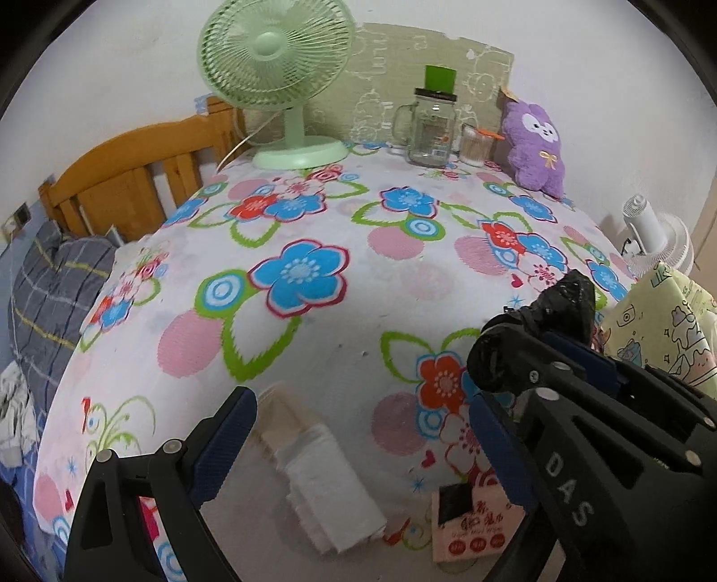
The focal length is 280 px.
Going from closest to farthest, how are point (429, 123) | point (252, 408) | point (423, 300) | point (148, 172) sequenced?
point (252, 408) → point (423, 300) → point (429, 123) → point (148, 172)

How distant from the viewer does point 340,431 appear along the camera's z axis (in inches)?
5.51

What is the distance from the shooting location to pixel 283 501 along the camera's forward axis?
4.41 inches

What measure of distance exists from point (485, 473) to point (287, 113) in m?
0.521

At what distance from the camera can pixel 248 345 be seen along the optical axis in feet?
0.567

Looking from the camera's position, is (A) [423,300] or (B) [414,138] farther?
(B) [414,138]

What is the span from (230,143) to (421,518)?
0.657 m

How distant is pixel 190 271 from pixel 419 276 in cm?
20.8

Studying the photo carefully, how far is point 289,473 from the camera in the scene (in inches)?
4.51

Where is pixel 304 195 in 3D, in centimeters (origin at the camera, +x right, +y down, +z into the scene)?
(-7.2, -14.8, 31.8)

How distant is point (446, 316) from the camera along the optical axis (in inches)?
7.73

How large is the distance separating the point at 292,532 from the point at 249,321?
14.1 centimetres

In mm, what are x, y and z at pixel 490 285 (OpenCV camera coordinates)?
(113, -24, 222)

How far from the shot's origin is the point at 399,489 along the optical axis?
11.9 centimetres

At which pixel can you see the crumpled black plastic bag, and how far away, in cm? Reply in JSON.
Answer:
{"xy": [565, 300], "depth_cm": 12.4}

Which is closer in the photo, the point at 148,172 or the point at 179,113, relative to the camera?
the point at 179,113

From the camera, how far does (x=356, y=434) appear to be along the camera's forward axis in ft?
0.457

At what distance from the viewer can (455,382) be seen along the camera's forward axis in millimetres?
162
